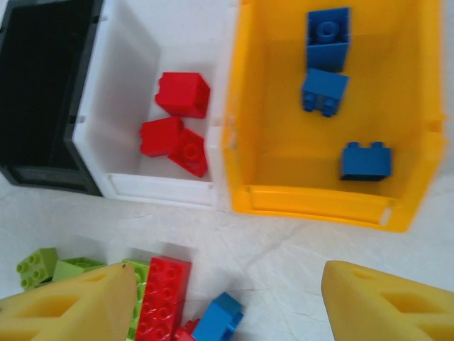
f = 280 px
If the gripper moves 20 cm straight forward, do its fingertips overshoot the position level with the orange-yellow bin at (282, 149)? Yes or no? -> yes
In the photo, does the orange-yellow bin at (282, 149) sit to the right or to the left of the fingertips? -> right
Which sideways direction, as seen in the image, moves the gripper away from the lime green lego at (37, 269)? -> right
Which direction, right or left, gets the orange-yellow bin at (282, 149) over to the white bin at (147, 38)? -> left
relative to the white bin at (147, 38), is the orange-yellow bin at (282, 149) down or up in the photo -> down
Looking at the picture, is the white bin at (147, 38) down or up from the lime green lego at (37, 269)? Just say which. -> up
